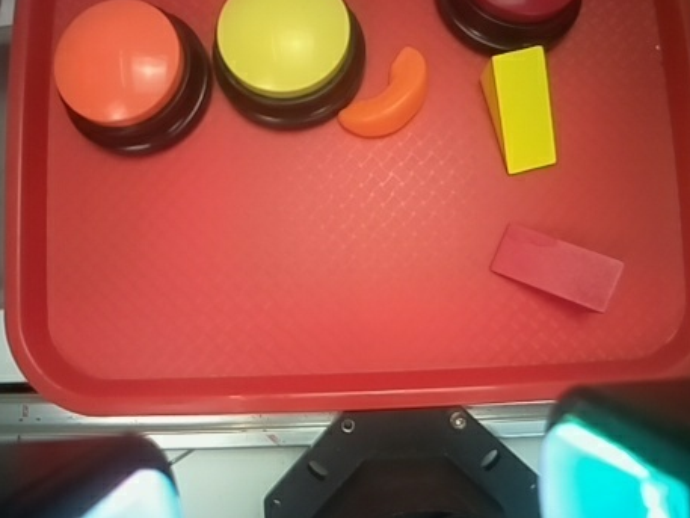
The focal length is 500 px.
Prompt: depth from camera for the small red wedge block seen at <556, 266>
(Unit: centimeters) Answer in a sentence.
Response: In this image, the depth of the small red wedge block seen at <556, 266> is roughly 29.3 centimeters.

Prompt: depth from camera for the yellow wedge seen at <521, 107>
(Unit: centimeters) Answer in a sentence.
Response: In this image, the depth of the yellow wedge seen at <521, 107> is roughly 29.5 centimeters.

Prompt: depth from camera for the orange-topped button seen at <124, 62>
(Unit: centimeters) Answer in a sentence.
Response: In this image, the depth of the orange-topped button seen at <124, 62> is roughly 27.6 centimeters.

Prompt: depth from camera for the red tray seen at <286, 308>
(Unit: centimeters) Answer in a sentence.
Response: In this image, the depth of the red tray seen at <286, 308> is roughly 30.3 centimeters.

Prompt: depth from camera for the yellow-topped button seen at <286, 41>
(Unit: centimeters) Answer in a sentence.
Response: In this image, the depth of the yellow-topped button seen at <286, 41> is roughly 27.6 centimeters.

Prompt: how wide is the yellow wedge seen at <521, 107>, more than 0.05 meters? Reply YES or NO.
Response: NO.

